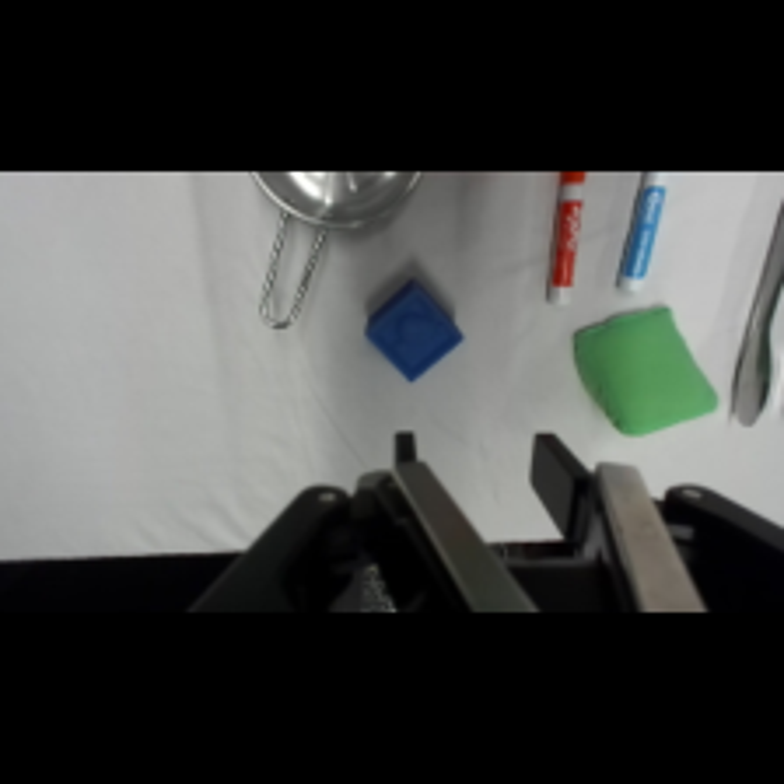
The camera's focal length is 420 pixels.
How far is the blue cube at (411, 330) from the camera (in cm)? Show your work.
Physical span ~ 6.0 cm
Edges: (385, 357), (440, 303)
Span in the image = sqrt((440 - 385)**2 + (357 - 303)**2) = 77 px
Distance = focal length * physical span / span in the image = 420 * 6.0 / 77 = 32.7 cm
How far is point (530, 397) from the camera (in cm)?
40.8
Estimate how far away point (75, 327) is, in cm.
37.4
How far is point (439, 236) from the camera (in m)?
0.355
